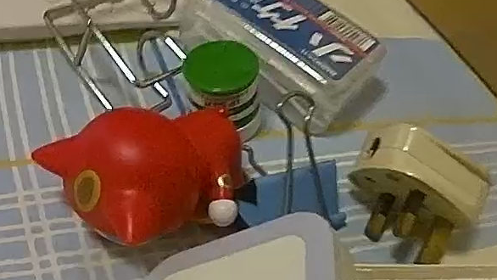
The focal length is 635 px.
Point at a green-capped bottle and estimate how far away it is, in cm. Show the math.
Position in the image: (220, 82)
Opposite edges: (186, 91), (258, 89)
Size in pixels = sqrt((258 - 186)**2 + (91 - 89)**2) = 72 px
True size ~ 2.7 cm
Depth = focal length * true size / size in pixels = 635 * 2.7 / 72 = 23.8 cm
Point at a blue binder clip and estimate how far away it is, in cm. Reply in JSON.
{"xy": [301, 188], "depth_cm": 22.7}
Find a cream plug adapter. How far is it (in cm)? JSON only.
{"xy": [420, 180], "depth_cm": 21.1}
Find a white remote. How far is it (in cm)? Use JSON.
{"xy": [13, 10], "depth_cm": 26.9}
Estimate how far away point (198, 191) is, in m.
0.207
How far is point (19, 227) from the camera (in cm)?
21.0
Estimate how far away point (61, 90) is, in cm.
26.3
